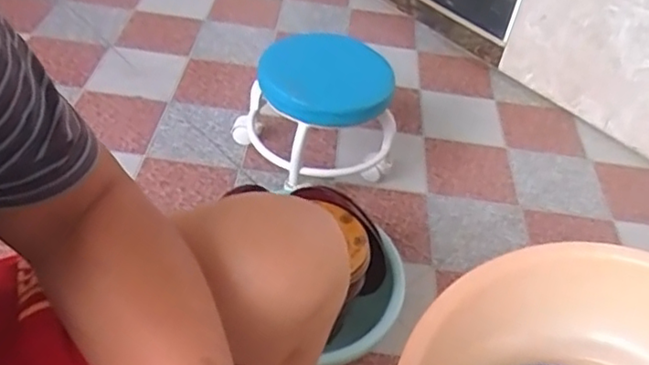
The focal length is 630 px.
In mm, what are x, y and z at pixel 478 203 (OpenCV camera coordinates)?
(308, 41, 1254)

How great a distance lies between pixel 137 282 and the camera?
37.2 centimetres

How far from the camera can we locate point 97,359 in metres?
0.370

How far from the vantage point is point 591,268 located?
24.18 inches

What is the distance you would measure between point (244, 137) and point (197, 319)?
932mm

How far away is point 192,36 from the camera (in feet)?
5.336

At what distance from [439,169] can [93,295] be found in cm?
102.7

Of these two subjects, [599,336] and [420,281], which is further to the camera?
[420,281]

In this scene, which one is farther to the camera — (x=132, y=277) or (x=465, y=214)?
(x=465, y=214)

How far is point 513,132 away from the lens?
1501mm

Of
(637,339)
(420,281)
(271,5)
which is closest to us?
(637,339)

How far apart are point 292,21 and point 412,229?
0.835 meters

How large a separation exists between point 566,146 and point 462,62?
383 mm

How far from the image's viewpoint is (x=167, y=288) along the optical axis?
1.241 ft

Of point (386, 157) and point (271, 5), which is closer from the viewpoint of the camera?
point (386, 157)

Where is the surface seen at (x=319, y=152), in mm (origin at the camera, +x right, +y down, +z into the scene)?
(-11, -63, 1327)

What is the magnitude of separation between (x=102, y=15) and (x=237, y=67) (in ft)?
1.338

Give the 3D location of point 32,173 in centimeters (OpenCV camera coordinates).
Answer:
(-16.1, -0.5, 34.6)

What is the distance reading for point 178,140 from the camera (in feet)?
4.242

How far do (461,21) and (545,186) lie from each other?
63.6 cm

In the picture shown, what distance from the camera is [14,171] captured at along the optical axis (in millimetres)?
337

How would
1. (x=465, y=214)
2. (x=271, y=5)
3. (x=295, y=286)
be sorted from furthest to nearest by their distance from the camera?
(x=271, y=5)
(x=465, y=214)
(x=295, y=286)

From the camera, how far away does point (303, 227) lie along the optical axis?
47.0 centimetres
